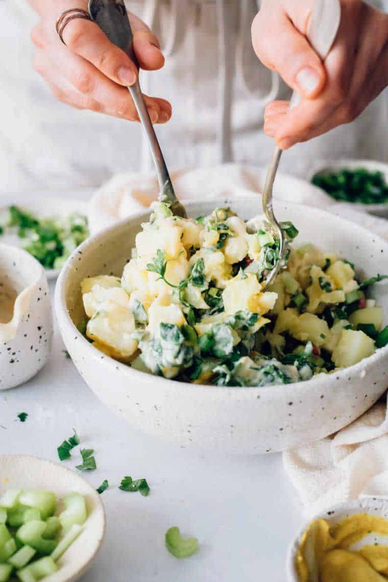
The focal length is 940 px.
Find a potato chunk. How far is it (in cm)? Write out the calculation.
Pixel: (353, 348)
Opposite edges: (333, 361), (368, 337)
Size in pixels = sqrt((368 - 333)**2 + (361 - 337)**2) = 42 px
True size ~ 2.5 cm
Depth = focal length * true size / size in pixels = 940 * 2.5 / 42 = 56.0 cm
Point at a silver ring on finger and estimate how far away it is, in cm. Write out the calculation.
Pixel: (69, 19)
Opposite edges: (56, 30), (83, 9)
Size in pixels = sqrt((83 - 56)**2 + (30 - 9)**2) = 34 px
True size ~ 2.2 cm
Depth = focal length * true size / size in pixels = 940 * 2.2 / 34 = 60.8 cm
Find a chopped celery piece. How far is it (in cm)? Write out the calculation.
Pixel: (73, 511)
Opposite edges: (66, 531), (78, 493)
Size in pixels = sqrt((78 - 66)**2 + (531 - 493)**2) = 40 px
True size ~ 2.0 cm
Depth = focal length * true size / size in pixels = 940 * 2.0 / 40 = 47.0 cm
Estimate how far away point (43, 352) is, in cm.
58.7
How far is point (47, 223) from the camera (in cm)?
78.8
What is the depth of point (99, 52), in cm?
56.0
